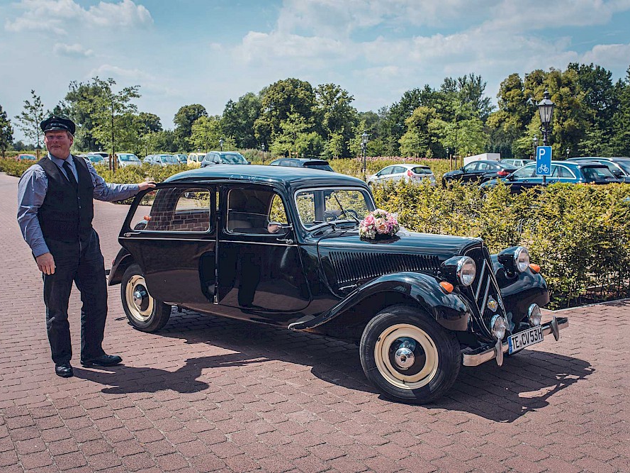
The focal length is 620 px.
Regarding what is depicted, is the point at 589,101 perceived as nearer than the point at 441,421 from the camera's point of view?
No

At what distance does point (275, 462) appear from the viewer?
12.3ft

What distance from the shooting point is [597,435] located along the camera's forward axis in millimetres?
4093

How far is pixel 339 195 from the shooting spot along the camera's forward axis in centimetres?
598

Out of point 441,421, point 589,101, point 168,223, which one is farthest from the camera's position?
point 589,101

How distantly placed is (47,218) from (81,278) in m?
0.63

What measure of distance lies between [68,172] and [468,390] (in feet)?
12.4

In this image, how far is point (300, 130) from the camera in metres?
50.2

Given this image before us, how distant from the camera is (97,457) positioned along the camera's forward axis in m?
3.78

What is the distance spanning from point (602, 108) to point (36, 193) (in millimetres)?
79250

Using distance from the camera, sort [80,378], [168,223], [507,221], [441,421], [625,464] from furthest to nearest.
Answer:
1. [507,221]
2. [168,223]
3. [80,378]
4. [441,421]
5. [625,464]

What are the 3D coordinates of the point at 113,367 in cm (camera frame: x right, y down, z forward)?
(-179, 116, 555)

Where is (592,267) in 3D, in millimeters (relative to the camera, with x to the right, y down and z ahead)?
(3548, 398, 7911)

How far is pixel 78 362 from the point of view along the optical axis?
5711 millimetres

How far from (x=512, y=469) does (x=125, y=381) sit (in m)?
3.13

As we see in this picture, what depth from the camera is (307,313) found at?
5423 millimetres

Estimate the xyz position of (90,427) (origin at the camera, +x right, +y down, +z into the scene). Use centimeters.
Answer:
(-152, 129, 422)

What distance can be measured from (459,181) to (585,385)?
272 inches

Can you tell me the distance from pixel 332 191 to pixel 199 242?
136cm

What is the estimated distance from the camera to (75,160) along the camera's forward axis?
5.43 metres

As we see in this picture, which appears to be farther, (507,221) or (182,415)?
(507,221)

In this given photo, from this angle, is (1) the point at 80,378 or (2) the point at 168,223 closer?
(1) the point at 80,378

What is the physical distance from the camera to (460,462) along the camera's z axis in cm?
373
